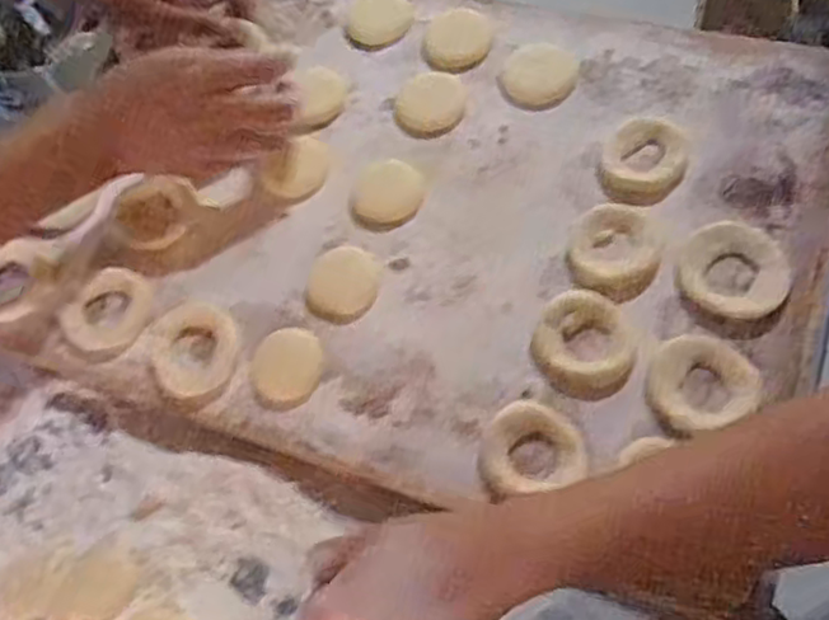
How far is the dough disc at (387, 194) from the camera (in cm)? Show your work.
Endpoints: (350, 193), (425, 193)
Actual size ≈ 5.6 cm
Size in pixels = 425 − 350 = 75 px
Focal length ≈ 840 px
Depth = focal length × actual size ÷ size in pixels = 840 × 5.6 ÷ 75 = 62.7 cm
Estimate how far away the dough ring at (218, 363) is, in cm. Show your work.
Endpoints: (195, 302), (195, 403)
Actual size ≈ 7.0 cm
Size in pixels = 403 − 302 = 101 px
Depth = focal length × actual size ÷ size in pixels = 840 × 7.0 ÷ 101 = 58.2 cm
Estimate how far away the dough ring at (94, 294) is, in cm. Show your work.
Endpoints: (142, 276), (75, 349)
Actual size ≈ 7.4 cm
Size in pixels = √((142 − 75)² + (349 − 276)²) = 99 px
Depth = focal length × actual size ÷ size in pixels = 840 × 7.4 ÷ 99 = 62.8 cm
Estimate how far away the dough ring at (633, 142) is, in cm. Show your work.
Endpoints: (598, 163), (688, 163)
Actual size ≈ 6.5 cm
Size in pixels = 688 − 598 = 90 px
Depth = focal length × actual size ÷ size in pixels = 840 × 6.5 ÷ 90 = 60.7 cm
